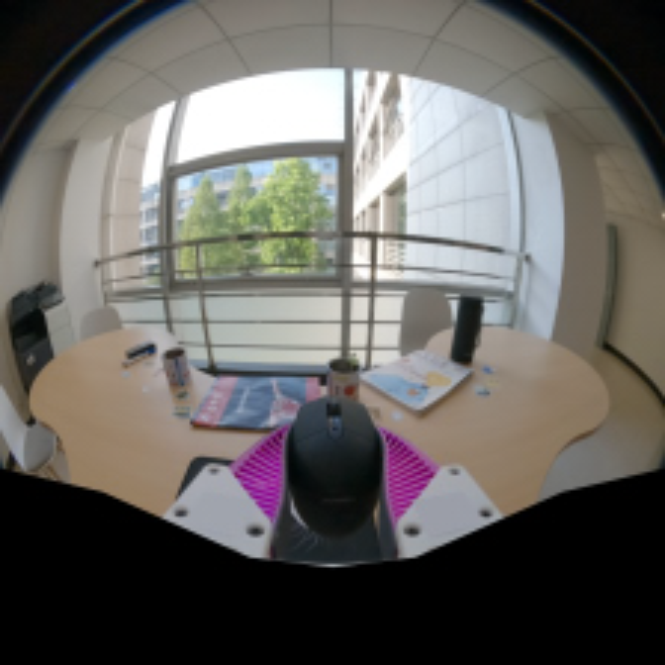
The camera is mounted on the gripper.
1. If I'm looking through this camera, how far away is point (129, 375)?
About 0.61 m
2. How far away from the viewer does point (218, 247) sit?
About 1.79 m
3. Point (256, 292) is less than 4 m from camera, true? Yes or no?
Yes
